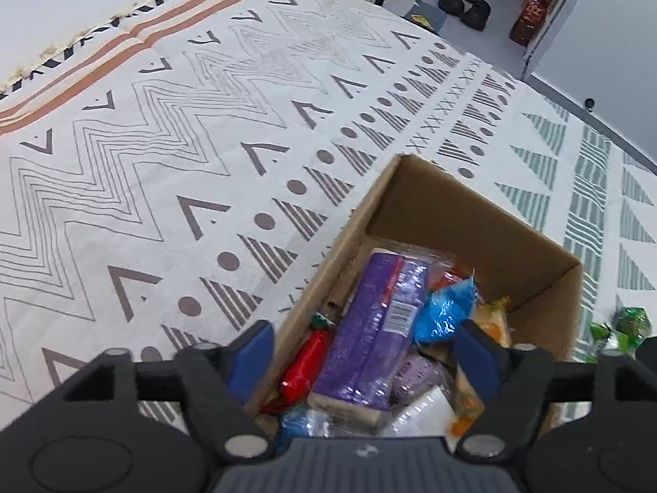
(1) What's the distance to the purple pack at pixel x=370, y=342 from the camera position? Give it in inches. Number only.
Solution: 8.6
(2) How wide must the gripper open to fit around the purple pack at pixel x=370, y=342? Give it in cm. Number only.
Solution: 4.1
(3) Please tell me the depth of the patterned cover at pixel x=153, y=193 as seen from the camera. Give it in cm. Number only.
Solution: 29.5
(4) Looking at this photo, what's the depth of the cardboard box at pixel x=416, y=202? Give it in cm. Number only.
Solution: 27.7
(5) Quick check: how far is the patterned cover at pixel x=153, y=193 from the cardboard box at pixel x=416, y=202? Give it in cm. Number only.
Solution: 20.7
